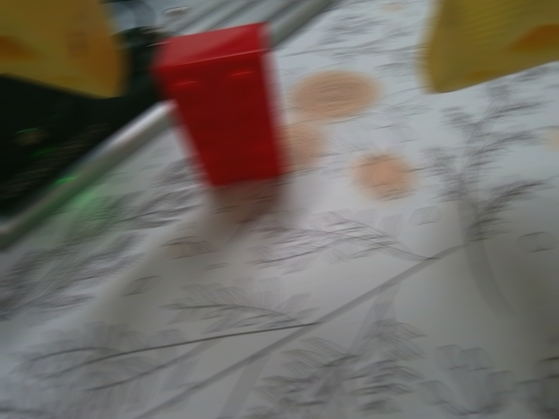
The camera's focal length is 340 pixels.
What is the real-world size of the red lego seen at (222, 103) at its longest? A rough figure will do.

51 mm.

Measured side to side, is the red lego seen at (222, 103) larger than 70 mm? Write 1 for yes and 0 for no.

0

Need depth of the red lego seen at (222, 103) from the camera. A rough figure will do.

101 mm.

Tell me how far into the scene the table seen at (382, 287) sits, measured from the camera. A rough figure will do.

95 mm.

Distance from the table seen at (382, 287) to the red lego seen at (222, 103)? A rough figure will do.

70 mm.

